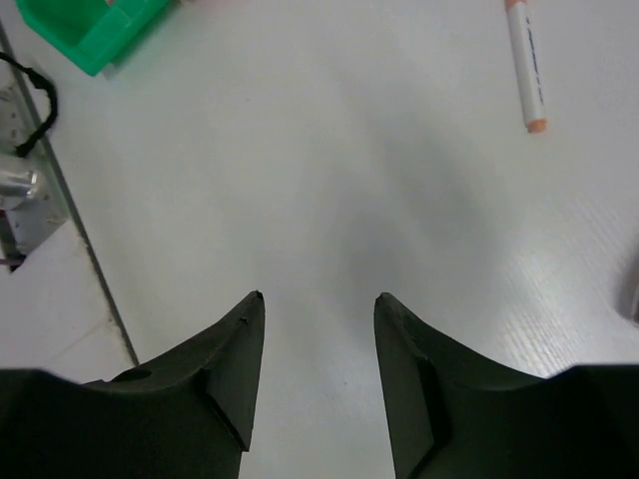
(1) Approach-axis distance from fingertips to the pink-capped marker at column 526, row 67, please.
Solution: 19.4cm
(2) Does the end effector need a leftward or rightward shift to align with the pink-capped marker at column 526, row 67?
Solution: right
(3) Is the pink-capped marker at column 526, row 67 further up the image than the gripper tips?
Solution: yes
